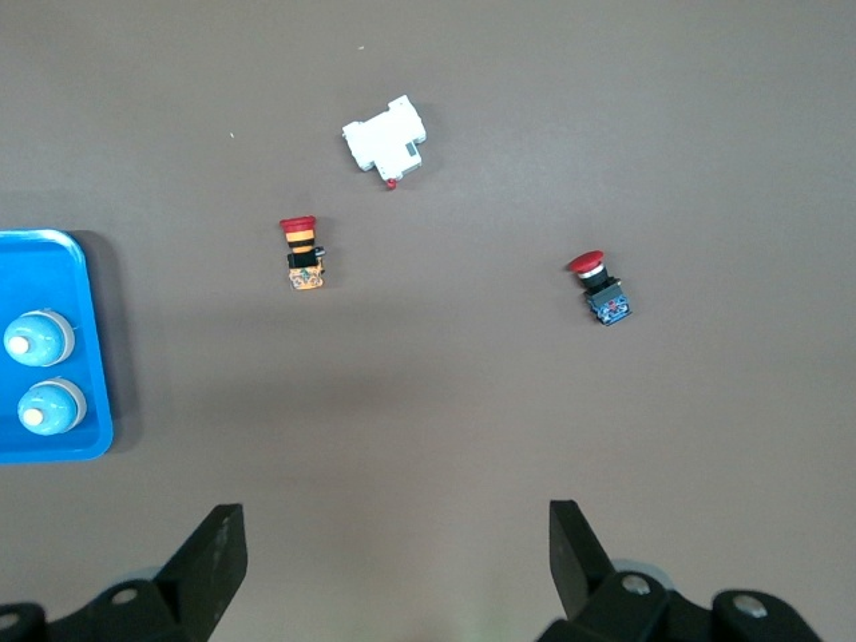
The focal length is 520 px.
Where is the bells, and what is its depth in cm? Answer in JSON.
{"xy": [36, 340], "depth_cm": 55.6}
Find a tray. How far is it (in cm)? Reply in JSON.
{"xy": [95, 348], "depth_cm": 56.7}
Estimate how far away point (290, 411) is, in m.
0.611
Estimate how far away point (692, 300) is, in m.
0.586
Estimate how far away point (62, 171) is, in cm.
56.2
